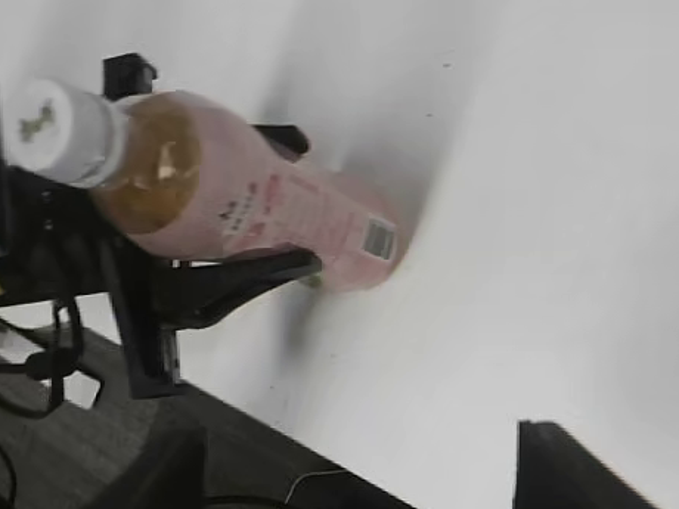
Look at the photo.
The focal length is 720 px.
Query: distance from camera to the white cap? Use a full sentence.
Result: The depth at the white cap is 19.3 cm.
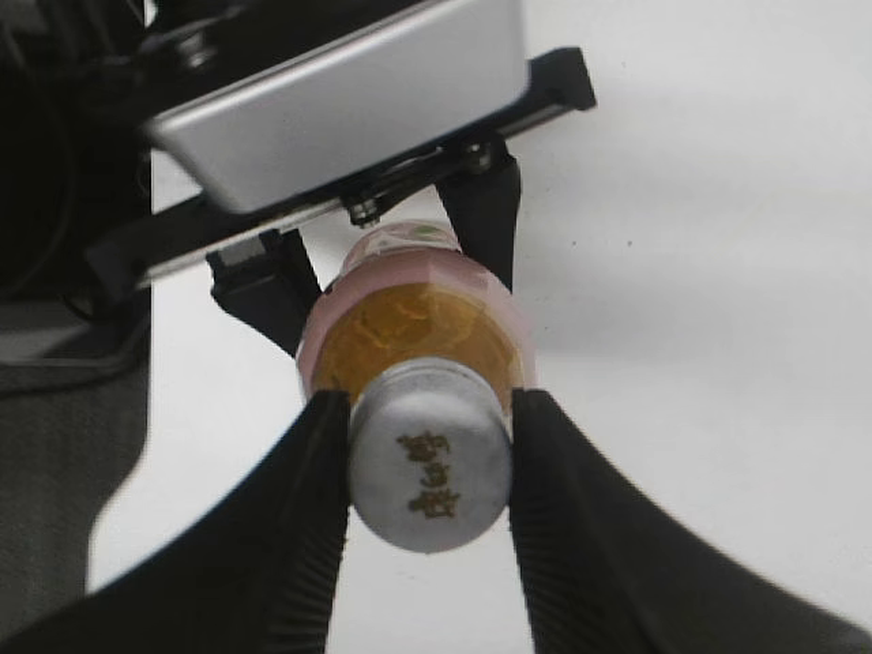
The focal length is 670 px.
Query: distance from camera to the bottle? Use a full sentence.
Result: The depth at the bottle is 14.0 cm.
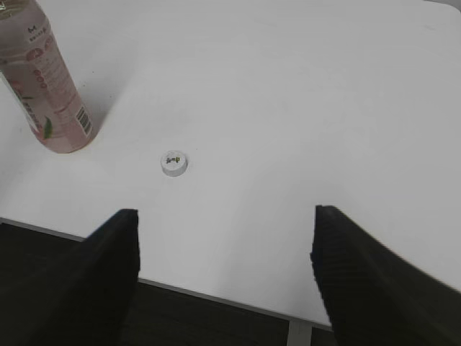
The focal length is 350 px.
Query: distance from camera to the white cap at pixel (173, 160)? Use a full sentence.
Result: The depth at the white cap at pixel (173, 160) is 40.5 cm.
